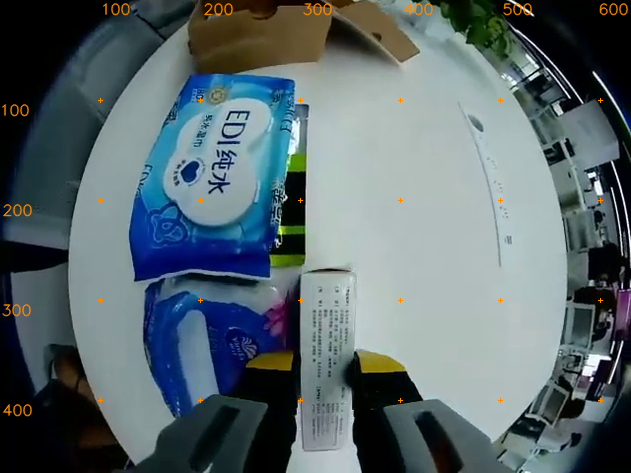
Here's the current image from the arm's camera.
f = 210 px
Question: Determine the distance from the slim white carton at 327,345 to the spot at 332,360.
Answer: 0.008 metres.

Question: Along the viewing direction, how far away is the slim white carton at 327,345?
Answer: 0.091 metres.

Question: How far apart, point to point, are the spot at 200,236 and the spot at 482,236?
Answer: 0.293 metres.

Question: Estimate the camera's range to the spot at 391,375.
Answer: 0.075 metres.

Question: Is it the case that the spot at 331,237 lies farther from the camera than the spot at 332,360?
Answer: Yes.

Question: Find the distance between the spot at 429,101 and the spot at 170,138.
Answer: 0.324 metres.

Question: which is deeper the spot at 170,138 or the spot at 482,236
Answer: The spot at 482,236.

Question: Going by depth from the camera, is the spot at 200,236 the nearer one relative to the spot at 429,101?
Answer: Yes.

